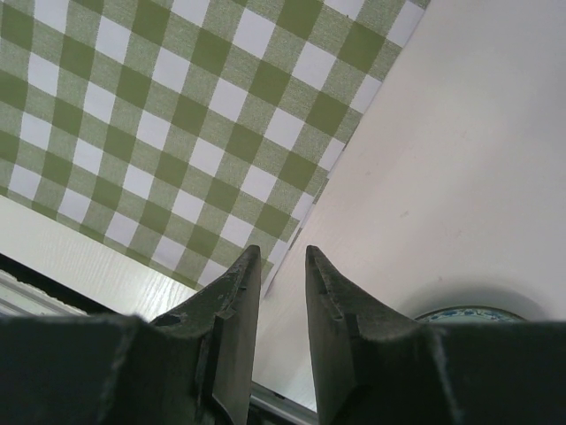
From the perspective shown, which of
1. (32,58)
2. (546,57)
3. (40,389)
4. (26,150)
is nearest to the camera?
(40,389)

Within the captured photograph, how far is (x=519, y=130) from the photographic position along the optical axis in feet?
0.807

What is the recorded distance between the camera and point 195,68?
0.256 m

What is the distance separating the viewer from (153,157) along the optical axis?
11.39 inches

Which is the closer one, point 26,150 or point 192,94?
point 192,94

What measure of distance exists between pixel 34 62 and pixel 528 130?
1.238ft

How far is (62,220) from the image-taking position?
0.325 m

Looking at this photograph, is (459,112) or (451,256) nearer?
(459,112)

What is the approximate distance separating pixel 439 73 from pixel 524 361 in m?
0.249

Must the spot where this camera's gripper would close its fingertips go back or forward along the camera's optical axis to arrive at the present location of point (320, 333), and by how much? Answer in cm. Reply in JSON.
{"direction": "back", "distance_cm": 6.4}

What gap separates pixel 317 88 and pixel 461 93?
0.101 meters

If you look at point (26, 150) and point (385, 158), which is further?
point (26, 150)

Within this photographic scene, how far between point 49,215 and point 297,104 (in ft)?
0.841

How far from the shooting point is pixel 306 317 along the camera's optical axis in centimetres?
33.8

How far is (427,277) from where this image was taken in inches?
11.94

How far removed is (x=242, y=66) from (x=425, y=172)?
0.160 m

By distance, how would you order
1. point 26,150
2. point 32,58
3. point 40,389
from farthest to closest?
1. point 26,150
2. point 32,58
3. point 40,389

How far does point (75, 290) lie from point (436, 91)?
39.0 cm

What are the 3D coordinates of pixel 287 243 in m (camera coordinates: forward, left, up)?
(0.306, -0.002, -0.027)

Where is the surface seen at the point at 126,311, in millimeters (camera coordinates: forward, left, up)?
(366, 170, -105)

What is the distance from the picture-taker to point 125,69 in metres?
0.263

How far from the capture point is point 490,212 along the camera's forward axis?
10.74 inches

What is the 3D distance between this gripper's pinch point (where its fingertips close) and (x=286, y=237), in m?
0.155

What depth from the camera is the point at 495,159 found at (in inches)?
10.09

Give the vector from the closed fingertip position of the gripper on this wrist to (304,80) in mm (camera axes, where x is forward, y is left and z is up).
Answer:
(101, -16, 113)

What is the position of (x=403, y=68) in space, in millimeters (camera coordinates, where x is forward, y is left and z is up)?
(239, -82, 100)

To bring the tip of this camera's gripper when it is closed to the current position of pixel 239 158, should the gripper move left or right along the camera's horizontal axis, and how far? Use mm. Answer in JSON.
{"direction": "left", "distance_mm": 36}
